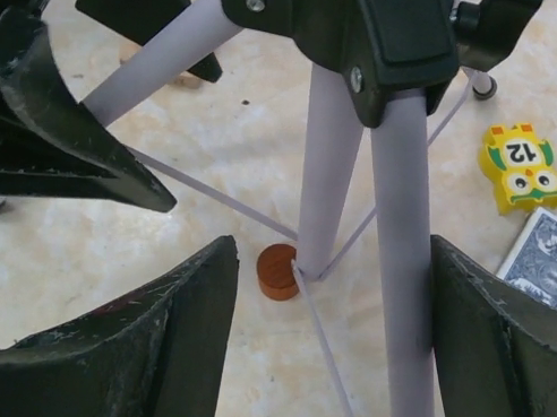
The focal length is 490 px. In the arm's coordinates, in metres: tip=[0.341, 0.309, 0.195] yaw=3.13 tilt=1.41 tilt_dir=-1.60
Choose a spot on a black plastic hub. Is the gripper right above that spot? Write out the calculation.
Black plastic hub: at (353, 1)
Spot straight below the gripper: (297, 362)
Error right in the picture ≈ -0.001 m
Error up in the picture ≈ 0.040 m
Picture right, in the arm's axes = (cos(yaw), sin(yaw)) = (cos(3.13), sin(3.13)) = (-1.000, 0.012)
Picture up, in the arm's axes = (-sin(yaw), cos(yaw)) = (-0.012, -1.000)
Move = error right · picture right + error up · picture up = -0.001 · (-1.000, 0.012) + 0.040 · (-0.012, -1.000) = (0.001, -0.040) m
New position = tip + move = (0.341, 0.309) + (0.001, -0.040) = (0.342, 0.269) m
Distance to move = √(0.001² + (-0.040)²) = 0.040 m
Lined up (within 0.02 m)? 0.040 ≥ 0.02, so no
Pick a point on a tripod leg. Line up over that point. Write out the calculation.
Tripod leg: at (400, 145)
Spot straight below the gripper: (297, 362)
Error right in the picture ≈ 0.013 m
Error up in the picture ≈ 0.011 m
Picture right, in the arm's axes = (cos(yaw), sin(yaw)) = (cos(3.13), sin(3.13)) = (-1.000, 0.012)
Picture up, in the arm's axes = (-sin(yaw), cos(yaw)) = (-0.012, -1.000)
Move = error right · picture right + error up · picture up = 0.013 · (-1.000, 0.012) + 0.011 · (-0.012, -1.000) = (-0.013, -0.011) m
New position = tip + move = (0.341, 0.309) + (-0.013, -0.011) = (0.328, 0.298) m
Distance to move = √((-0.013)² + (-0.011)²) = 0.017 m
Already lined up (within 0.02 m)? 0.017 < 0.02, so yes
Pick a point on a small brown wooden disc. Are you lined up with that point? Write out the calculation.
Small brown wooden disc: at (276, 280)
Spot straight below the gripper: (297, 362)
Error right in the picture ≈ -0.015 m
Error up in the picture ≈ 0.042 m
Picture right, in the arm's axes = (cos(yaw), sin(yaw)) = (cos(3.13), sin(3.13)) = (-1.000, 0.012)
Picture up, in the arm's axes = (-sin(yaw), cos(yaw)) = (-0.012, -1.000)
Move = error right · picture right + error up · picture up = -0.015 · (-1.000, 0.012) + 0.042 · (-0.012, -1.000) = (0.014, -0.042) m
New position = tip + move = (0.341, 0.309) + (0.014, -0.042) = (0.355, 0.267) m
Distance to move = √(0.014² + (-0.042)²) = 0.044 m
Lined up (within 0.02 m)? 0.044 ≥ 0.02, so no
